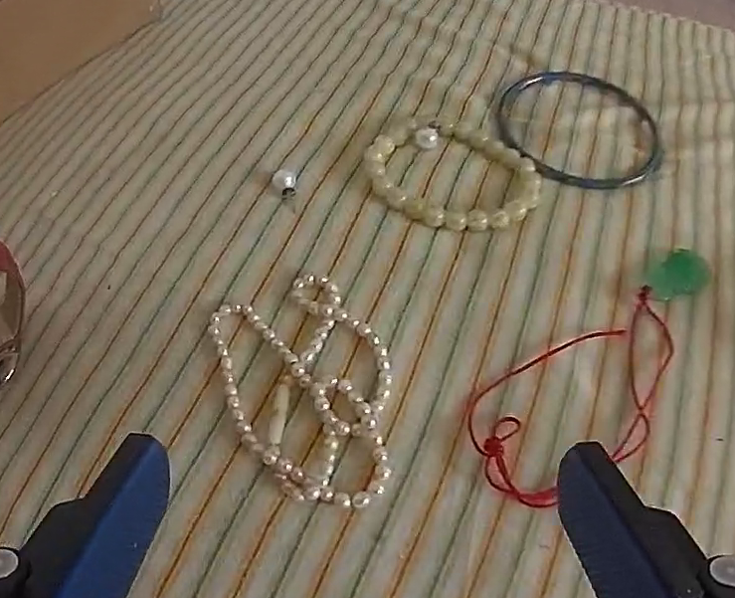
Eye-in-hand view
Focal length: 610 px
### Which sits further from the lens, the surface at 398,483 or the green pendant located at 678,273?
The green pendant located at 678,273.

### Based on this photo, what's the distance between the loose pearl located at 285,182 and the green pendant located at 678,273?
145 mm.

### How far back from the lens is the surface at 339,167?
230 mm.

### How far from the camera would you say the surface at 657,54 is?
268 mm.

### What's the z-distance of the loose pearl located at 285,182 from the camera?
221 mm.

